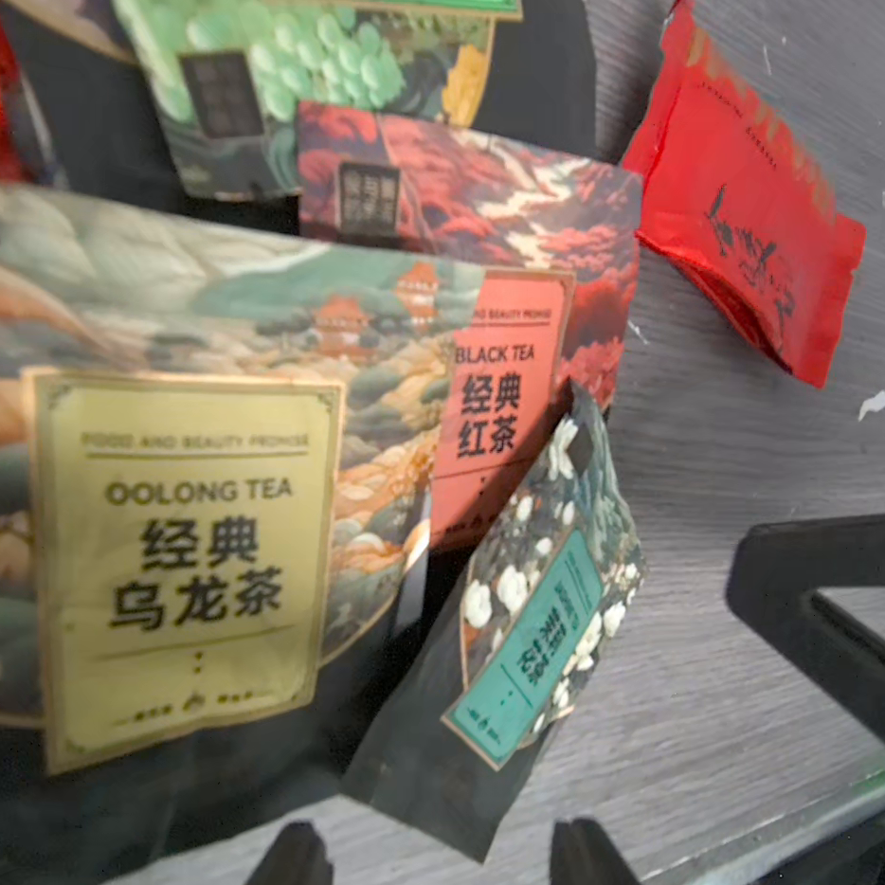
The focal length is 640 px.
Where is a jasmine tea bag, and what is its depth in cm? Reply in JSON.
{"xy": [528, 623], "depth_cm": 12.9}
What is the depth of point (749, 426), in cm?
20.8
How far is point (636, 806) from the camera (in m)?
0.197
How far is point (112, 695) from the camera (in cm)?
8.3
